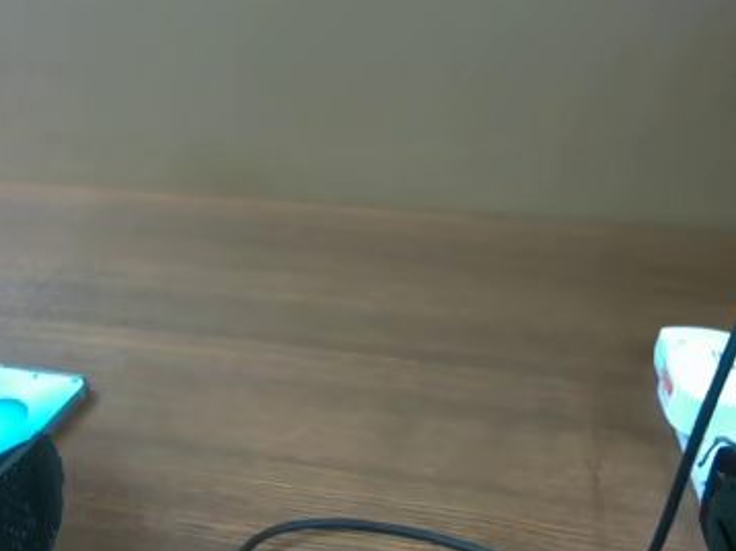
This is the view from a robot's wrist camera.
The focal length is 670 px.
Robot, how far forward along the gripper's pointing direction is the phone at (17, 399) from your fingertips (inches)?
8.9

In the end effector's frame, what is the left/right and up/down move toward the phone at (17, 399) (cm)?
20.8 left; 16.9 down

